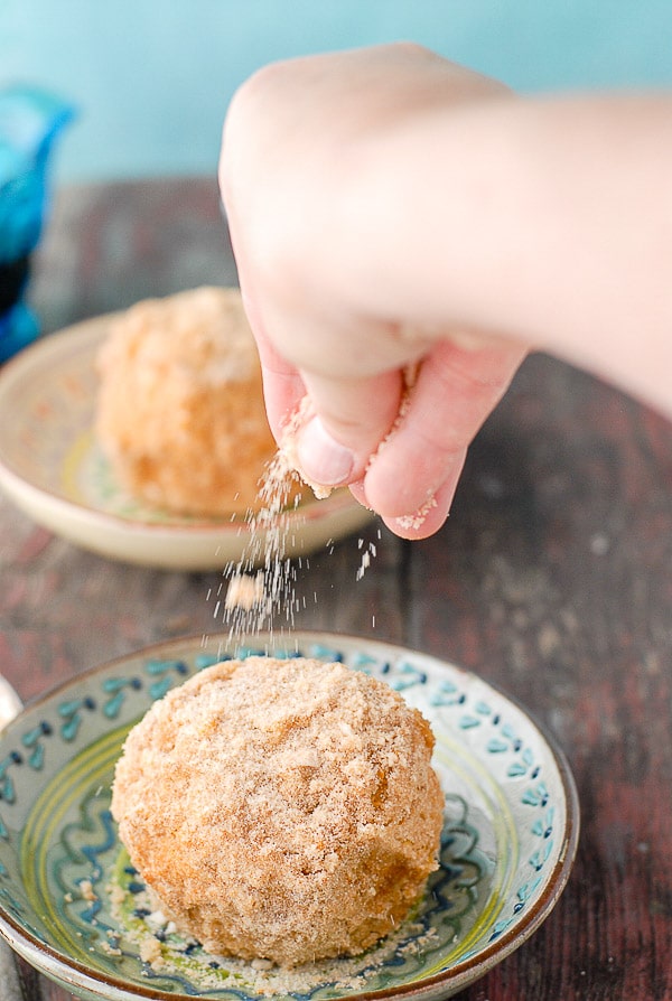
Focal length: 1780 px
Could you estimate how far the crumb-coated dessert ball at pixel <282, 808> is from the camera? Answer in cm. 40.6 centimetres
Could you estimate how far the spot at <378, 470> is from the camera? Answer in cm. 39.9 centimetres
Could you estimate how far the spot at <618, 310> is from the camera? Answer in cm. 29.6 centimetres
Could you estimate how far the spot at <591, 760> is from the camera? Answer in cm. 49.3 centimetres
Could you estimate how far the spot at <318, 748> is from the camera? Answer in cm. 41.5 centimetres
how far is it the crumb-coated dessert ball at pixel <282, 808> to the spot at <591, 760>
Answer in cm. 12.1 centimetres
